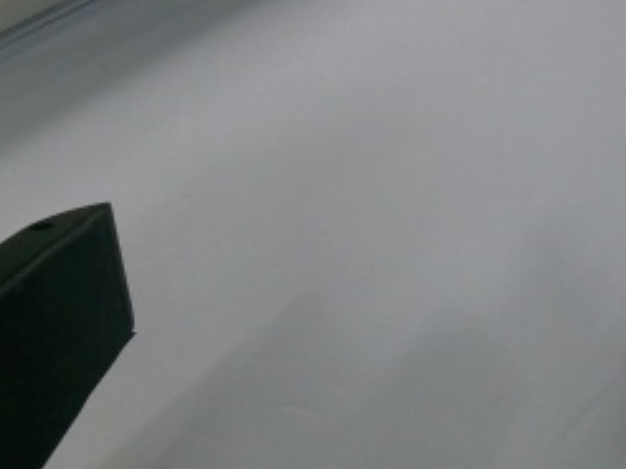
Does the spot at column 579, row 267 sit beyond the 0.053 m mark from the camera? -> yes
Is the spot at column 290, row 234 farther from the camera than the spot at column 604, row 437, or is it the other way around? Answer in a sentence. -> Looking at the spot at column 290, row 234 and the spot at column 604, row 437, the one further back is the spot at column 290, row 234.
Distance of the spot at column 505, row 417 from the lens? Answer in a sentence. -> The spot at column 505, row 417 is at a depth of 0.114 m.
